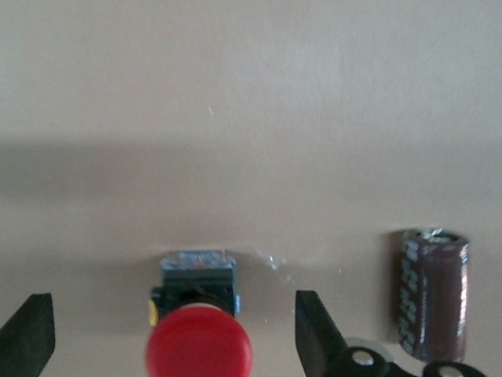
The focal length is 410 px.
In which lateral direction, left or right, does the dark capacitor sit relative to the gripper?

right

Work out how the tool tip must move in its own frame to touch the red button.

right: 0.9 cm, then down: 0.5 cm, then back: 2.9 cm

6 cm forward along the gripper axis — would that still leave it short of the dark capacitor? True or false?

false

